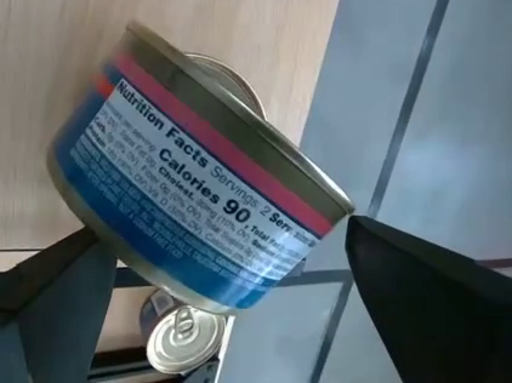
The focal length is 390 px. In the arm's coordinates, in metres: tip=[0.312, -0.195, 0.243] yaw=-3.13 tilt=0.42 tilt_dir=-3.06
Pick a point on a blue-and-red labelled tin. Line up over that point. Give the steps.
Blue-and-red labelled tin: pixel (194, 188)
Going straight down, the gripper lands at: (237, 231)
Offset right in the image: about -0.017 m
Offset up in the image: about 0.019 m
Image right, in the arm's axes = (cos(yaw), sin(yaw)) = (cos(-3.13), sin(-3.13)) = (-1.000, -0.012)
Image up, in the arm's axes = (-sin(yaw), cos(yaw)) = (0.012, -1.000)
Move = offset right * image right + offset up * image up = -0.017 * (-1.000, -0.012) + 0.019 * (0.012, -1.000) = (0.017, -0.019) m
Target = tip + move = (0.312, -0.195) + (0.017, -0.019) = (0.329, -0.214) m
Distance to move = sqrt(0.017^2 + (-0.019)^2) = 0.025 m
Lined up to begin with (within 0.02 m)? 0.025 >= 0.02, so no
